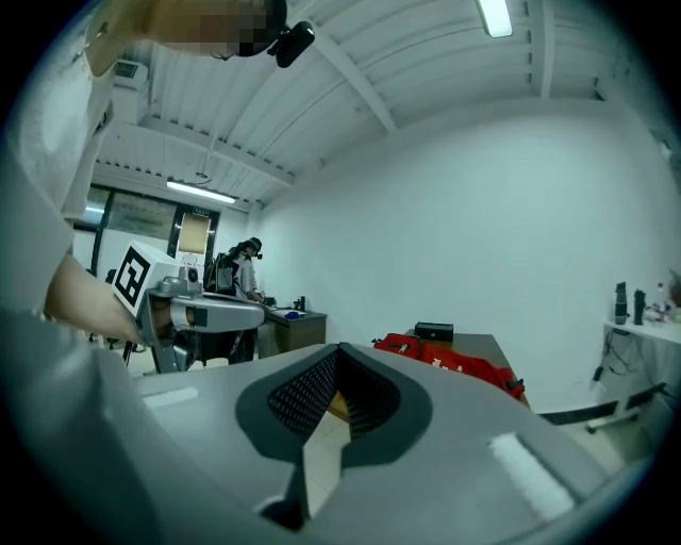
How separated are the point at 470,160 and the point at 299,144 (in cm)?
208.6

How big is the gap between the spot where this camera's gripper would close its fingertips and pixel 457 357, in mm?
565

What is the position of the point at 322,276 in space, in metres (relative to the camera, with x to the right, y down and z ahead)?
(-0.219, 0.088, 1.882)

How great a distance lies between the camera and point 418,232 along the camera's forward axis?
120.6cm

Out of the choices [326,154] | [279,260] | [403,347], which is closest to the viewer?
[403,347]

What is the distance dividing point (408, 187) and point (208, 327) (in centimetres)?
157.8

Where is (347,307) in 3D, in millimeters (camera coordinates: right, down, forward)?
(60, 389, 1601)

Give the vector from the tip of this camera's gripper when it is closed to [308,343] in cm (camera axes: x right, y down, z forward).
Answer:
(-34.4, 73.0, 147.3)

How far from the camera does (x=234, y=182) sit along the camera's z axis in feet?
8.922

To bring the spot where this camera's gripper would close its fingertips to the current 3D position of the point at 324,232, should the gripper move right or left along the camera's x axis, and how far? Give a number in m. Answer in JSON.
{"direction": "left", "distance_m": 0.209}

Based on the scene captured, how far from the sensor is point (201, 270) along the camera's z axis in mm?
3063

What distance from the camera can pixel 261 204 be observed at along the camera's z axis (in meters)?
3.571

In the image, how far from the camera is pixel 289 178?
2.571 metres

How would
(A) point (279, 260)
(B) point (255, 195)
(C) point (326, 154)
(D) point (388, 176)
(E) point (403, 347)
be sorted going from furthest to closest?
(B) point (255, 195) > (A) point (279, 260) > (C) point (326, 154) > (D) point (388, 176) > (E) point (403, 347)

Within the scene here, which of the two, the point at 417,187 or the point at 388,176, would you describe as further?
the point at 388,176

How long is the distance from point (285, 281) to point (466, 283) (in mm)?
2267

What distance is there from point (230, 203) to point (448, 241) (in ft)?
14.387

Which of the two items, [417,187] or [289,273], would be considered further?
[289,273]

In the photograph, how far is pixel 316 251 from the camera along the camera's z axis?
6.559 feet

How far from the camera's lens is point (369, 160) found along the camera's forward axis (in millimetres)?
1602

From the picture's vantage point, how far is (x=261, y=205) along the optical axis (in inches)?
140.39

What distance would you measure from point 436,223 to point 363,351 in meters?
1.316

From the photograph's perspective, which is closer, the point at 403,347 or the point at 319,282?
the point at 403,347

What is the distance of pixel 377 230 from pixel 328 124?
1.483 meters

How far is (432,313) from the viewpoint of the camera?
1.074 meters

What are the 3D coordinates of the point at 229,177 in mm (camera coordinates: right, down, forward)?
(-2193, -1793, 2517)

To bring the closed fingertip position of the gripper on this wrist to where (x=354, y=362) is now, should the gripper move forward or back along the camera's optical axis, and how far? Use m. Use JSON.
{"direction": "back", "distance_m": 0.020}
